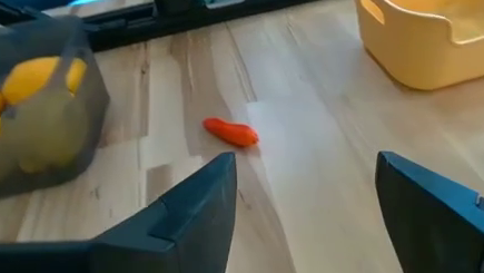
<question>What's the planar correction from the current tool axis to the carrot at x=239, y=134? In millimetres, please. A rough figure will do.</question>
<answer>left by 42 mm, down by 64 mm</answer>
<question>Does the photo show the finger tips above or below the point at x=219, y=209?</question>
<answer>above</answer>
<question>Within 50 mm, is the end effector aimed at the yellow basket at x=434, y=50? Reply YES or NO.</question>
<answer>NO</answer>
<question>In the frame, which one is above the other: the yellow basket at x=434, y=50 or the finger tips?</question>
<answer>the yellow basket at x=434, y=50</answer>
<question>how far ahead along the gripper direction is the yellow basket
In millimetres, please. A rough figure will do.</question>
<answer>173 mm</answer>
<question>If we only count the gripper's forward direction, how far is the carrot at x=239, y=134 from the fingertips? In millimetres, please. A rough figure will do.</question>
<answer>160 mm</answer>
